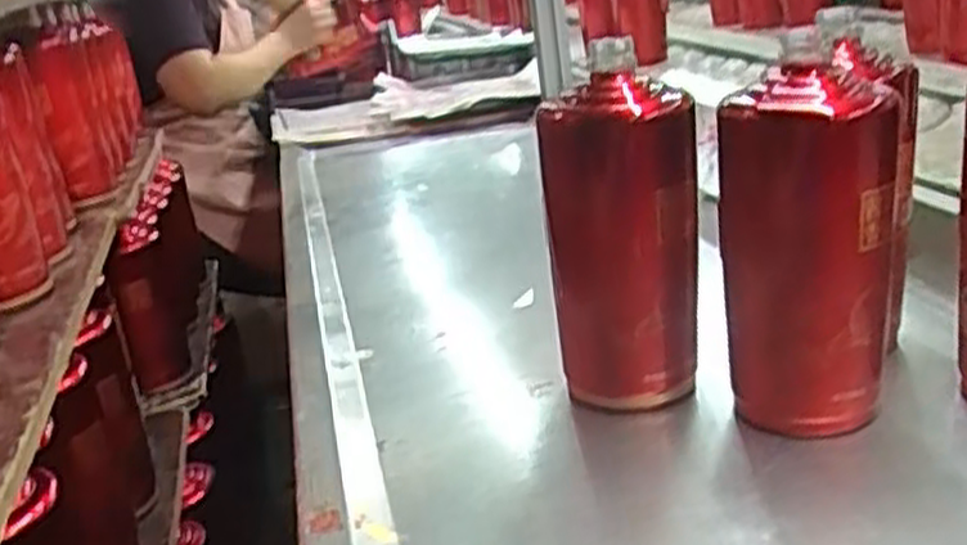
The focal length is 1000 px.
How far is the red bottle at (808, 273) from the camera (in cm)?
50.8
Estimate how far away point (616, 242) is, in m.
0.531
